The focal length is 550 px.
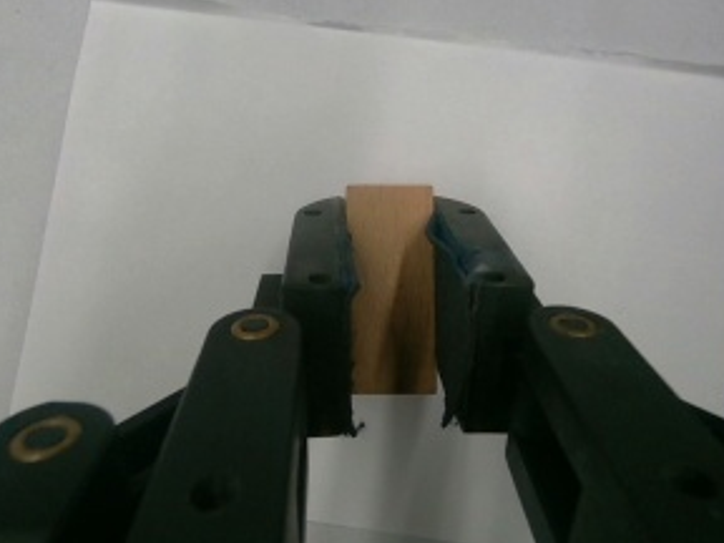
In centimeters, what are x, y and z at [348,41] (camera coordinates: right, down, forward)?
(-0.3, -5.0, 12.0)

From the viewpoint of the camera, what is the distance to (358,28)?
0.121 metres

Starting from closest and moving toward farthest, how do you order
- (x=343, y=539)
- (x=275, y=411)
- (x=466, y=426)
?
(x=275, y=411), (x=466, y=426), (x=343, y=539)

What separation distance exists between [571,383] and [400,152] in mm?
67

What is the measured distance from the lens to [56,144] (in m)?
0.119

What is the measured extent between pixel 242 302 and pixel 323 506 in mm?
45

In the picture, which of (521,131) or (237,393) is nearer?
(237,393)

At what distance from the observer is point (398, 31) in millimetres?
120

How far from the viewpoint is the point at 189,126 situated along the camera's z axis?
119 millimetres

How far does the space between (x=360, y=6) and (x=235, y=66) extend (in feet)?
0.101

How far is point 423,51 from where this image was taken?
0.394 ft

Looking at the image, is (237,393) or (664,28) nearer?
(237,393)

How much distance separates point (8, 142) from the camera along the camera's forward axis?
0.392ft

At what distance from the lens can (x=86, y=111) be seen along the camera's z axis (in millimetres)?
120

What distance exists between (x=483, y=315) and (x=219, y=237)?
61 mm

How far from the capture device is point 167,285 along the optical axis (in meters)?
0.116

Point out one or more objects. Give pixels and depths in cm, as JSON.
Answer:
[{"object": "brown wooden block", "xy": [390, 292], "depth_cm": 10.1}, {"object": "paper", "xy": [204, 169], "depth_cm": 11.8}]

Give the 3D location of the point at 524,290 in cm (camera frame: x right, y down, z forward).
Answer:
(2.4, 0.3, 8.1)
